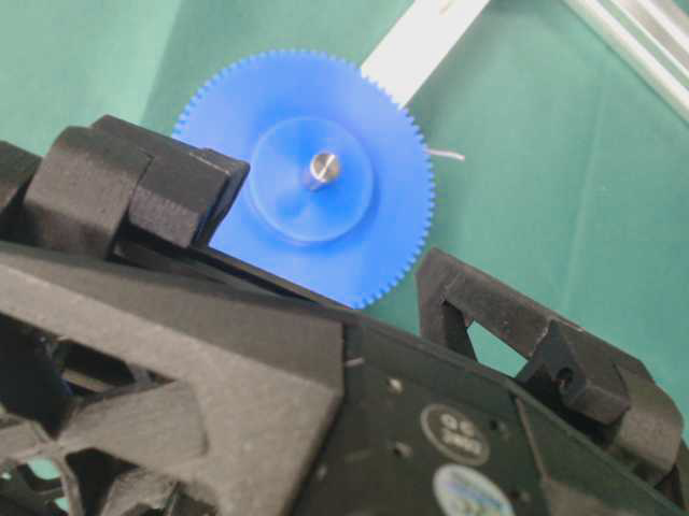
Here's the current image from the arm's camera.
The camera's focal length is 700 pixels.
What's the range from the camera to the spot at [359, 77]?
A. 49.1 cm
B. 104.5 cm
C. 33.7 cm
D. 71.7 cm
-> C
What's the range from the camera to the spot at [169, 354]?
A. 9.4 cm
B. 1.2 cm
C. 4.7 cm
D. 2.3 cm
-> A
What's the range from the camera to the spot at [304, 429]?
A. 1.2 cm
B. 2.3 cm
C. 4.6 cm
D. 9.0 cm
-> D
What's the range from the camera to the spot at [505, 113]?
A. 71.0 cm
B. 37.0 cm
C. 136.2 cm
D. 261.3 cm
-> B
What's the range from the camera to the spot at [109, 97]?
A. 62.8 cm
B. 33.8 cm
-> B
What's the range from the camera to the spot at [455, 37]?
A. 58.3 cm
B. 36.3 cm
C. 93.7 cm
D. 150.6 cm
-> B
